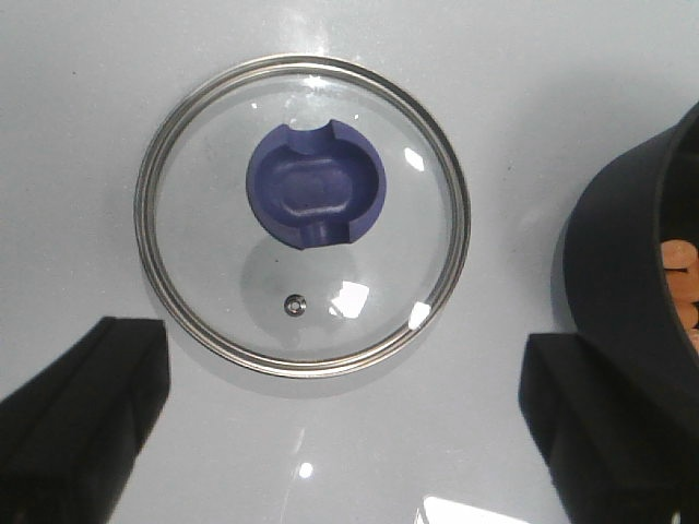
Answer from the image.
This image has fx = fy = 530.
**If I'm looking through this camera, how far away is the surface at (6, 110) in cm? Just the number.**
28.2

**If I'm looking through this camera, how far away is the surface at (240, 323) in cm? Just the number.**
27.5

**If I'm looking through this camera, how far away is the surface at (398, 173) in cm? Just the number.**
30.2

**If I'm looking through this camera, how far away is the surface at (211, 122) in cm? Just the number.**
29.4

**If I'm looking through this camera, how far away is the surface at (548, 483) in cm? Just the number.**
27.7

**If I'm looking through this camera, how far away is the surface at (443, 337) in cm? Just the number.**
28.6

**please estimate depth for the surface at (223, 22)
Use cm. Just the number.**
30.8

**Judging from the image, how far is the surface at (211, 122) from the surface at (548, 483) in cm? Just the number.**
26.0

